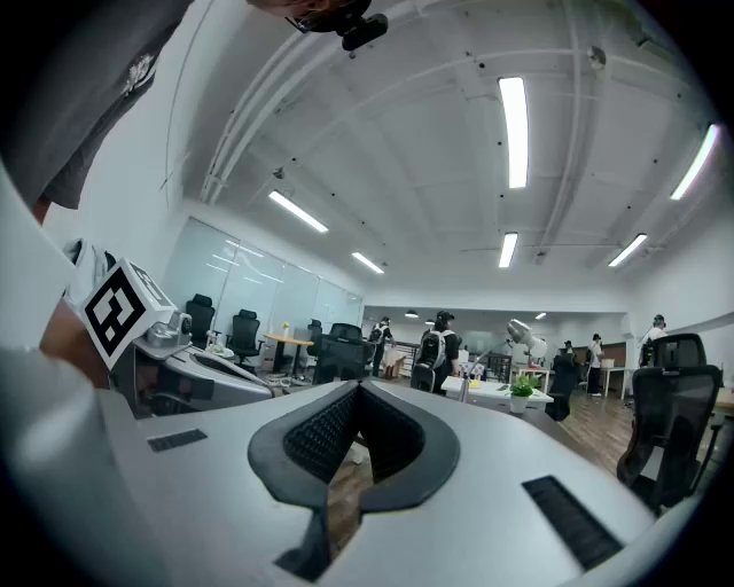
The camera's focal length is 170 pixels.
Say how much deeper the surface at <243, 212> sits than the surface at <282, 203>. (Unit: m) 0.54 metres.
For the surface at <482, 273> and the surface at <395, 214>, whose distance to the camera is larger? The surface at <482, 273> is the more distant one.
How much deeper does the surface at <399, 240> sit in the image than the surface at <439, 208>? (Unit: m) The surface at <399, 240> is farther by 1.38 metres.
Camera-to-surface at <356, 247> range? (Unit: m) That's 4.94 metres.
